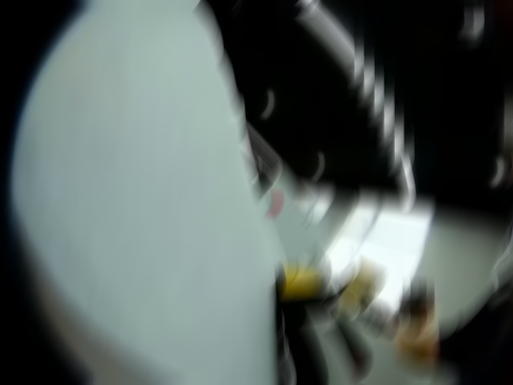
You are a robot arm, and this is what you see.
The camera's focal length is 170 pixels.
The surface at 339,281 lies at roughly 2.29 m from the camera.
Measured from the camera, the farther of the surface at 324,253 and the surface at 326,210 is the surface at 326,210.
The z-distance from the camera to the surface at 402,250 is 1.81 m.
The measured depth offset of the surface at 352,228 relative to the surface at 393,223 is 0.61 m.
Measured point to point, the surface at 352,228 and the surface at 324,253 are 0.70 m apart.
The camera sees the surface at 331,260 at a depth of 2.69 m.
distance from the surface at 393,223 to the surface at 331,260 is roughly 1.26 m
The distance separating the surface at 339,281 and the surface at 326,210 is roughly 1.69 m.
